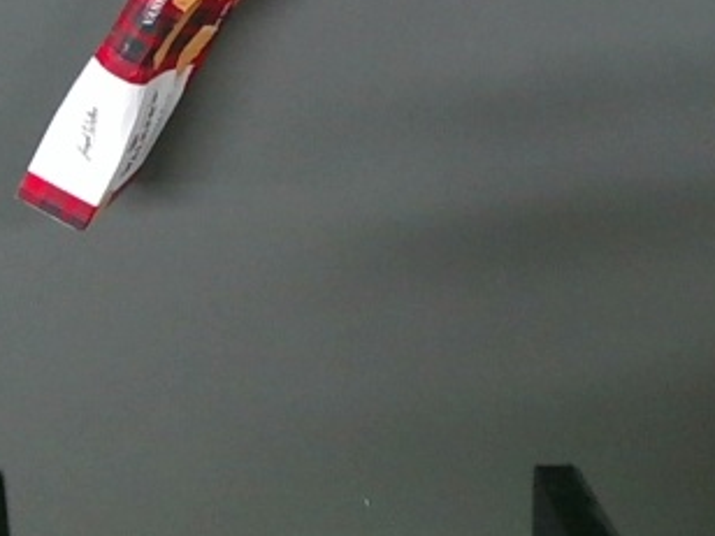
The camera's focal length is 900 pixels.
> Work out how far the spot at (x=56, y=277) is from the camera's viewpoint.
around 58.1 centimetres
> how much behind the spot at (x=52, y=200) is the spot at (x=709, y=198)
around 8.8 centimetres
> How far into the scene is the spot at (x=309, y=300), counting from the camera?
around 58.9 centimetres
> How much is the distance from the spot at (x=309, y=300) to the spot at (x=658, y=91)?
around 25.1 centimetres
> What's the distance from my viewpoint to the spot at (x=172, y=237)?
around 57.2 centimetres
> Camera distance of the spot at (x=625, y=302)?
around 59.0 centimetres
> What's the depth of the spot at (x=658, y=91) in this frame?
around 53.4 centimetres
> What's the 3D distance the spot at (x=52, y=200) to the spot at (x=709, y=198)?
around 39.0 centimetres
